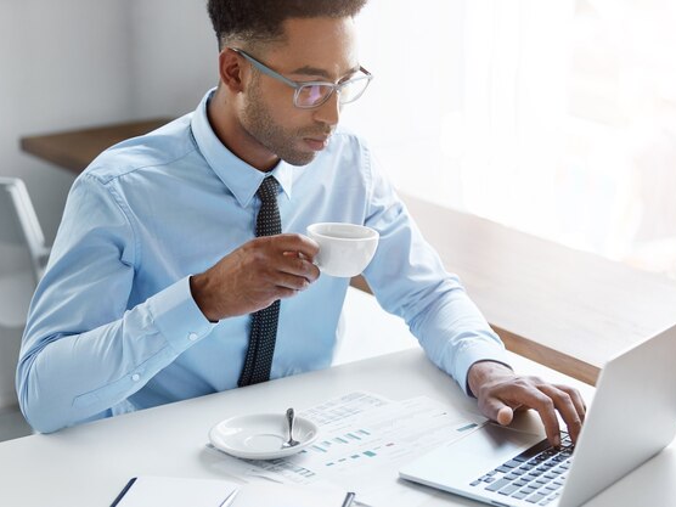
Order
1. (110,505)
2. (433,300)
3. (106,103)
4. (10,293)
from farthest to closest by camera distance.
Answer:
(106,103) > (10,293) > (433,300) > (110,505)

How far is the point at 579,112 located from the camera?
3.86 metres

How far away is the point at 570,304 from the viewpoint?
2153 mm

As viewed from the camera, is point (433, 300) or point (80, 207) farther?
point (433, 300)

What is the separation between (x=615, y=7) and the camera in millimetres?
3629

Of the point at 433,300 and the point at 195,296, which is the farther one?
the point at 433,300

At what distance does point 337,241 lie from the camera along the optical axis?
4.37 ft

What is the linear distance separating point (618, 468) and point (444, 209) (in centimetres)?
158

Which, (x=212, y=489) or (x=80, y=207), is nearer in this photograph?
(x=212, y=489)

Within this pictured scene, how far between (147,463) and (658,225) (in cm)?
280

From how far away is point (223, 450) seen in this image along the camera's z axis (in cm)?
135

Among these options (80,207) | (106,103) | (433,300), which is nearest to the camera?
(80,207)

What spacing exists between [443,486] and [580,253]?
1304 mm

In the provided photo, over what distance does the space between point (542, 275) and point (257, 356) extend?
89 cm

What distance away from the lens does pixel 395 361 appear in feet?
5.69

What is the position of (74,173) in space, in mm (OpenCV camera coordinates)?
(-827, -252, 3244)

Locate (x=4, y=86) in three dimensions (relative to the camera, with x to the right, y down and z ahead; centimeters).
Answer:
(-111, -55, 343)

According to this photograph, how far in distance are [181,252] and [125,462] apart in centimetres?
41

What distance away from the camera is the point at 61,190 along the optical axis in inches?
144

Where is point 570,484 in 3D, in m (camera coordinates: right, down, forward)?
(0.27, 0.27, 1.20)

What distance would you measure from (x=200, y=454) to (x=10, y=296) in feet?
6.15

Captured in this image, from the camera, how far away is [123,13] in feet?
12.0

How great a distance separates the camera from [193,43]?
3.54m
